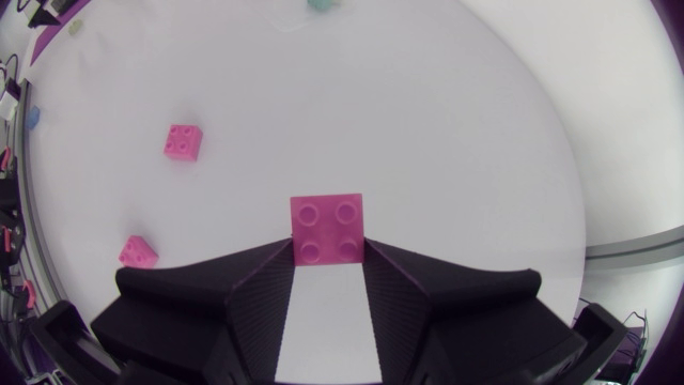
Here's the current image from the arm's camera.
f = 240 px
Width of the red brick at (325,227) please. I need it in inches.
1.1

